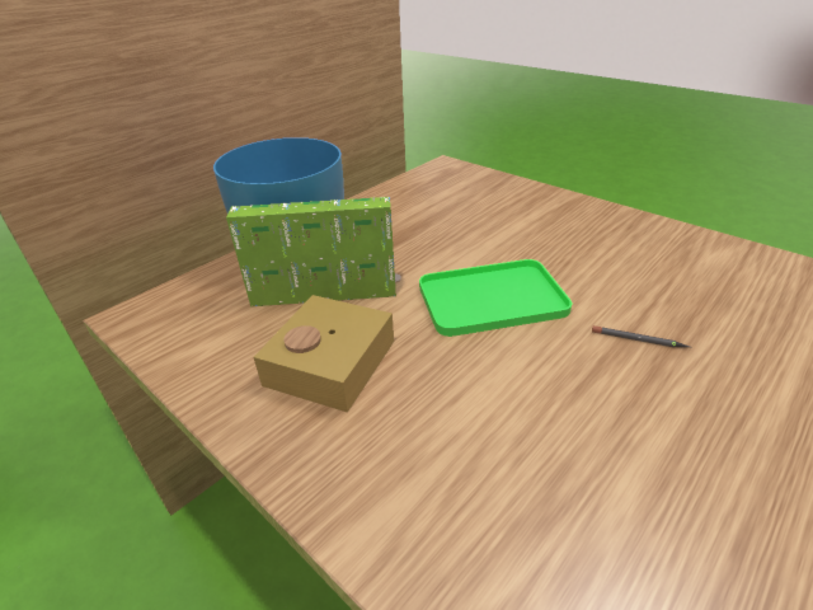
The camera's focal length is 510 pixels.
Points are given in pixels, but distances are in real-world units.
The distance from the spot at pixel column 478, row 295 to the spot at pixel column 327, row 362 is 28.8 cm.
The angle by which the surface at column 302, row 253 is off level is 90 deg.
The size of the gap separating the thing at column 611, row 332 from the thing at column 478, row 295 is 4.1 cm.
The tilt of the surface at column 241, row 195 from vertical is 1 deg.
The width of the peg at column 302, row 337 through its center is 4.6 cm.
